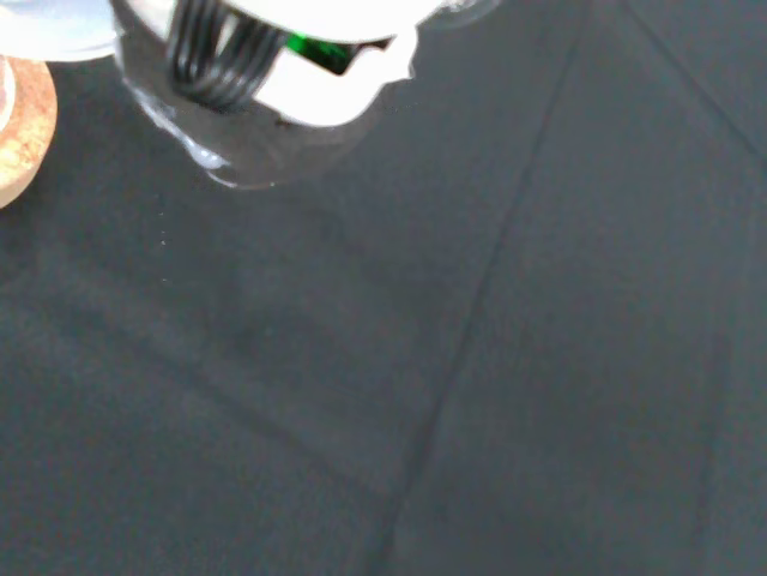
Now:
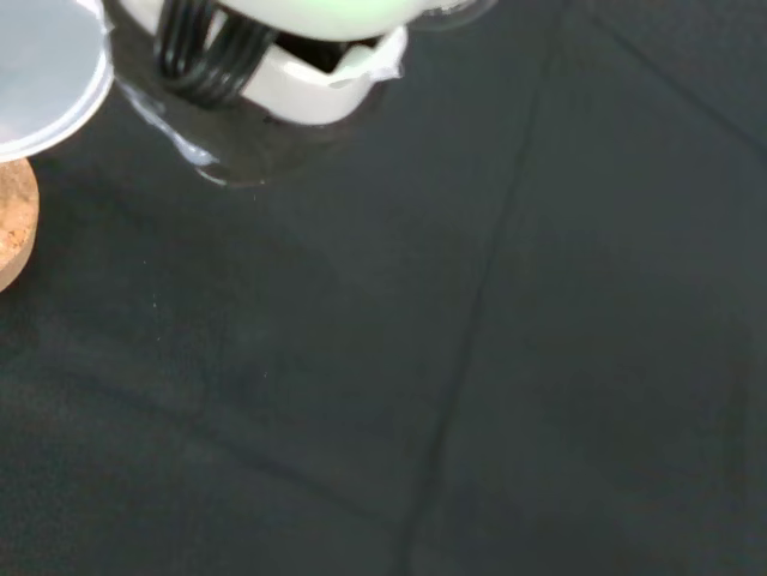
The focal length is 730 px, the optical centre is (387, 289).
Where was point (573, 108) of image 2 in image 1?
[589, 100]
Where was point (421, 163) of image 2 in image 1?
[440, 134]
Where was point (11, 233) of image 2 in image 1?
[25, 145]
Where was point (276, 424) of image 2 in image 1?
[275, 383]
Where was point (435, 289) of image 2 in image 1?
[443, 264]
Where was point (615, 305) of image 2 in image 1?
[610, 302]
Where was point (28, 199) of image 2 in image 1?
[46, 111]
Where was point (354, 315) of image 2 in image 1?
[362, 280]
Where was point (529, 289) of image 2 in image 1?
[532, 276]
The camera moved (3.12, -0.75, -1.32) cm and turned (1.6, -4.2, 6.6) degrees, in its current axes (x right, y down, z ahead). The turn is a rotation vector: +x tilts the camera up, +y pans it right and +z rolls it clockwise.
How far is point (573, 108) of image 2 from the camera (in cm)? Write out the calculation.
Match in image 1: (589, 100)
Lens distortion: small
With the camera's turn undone = (589, 100) rotated by (-1.6, 4.2, -6.6) degrees = (624, 92)
Disparity in x = 624 - 573 = 51 px
Pixels from centre = 624 - 387 = 237 px
Depth = (focal length * move right - pixels from centre * move ahead) / disparity = (730 * 3.12 - 237 * (-1.32)) / 51 = (2277.6 - (-312.84)) / 51 = 2590.44 / 51 = 50.8 cm
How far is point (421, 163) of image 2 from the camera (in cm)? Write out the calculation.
Match in image 1: (440, 134)
Lens distortion: small
With the camera's turn undone = (440, 134) rotated by (-1.6, 4.2, -6.6) degrees = (477, 146)
Disparity in x = 477 - 421 = 56 px
Pixels from centre = 477 - 387 = 90 px
Depth = (focal length * move right - pixels from centre * move ahead) / disparity = (730 * 3.12 - 90 * (-1.32)) / 56 = (2277.6 - (-118.8)) / 56 = 2396.4 / 56 = 42.8 cm
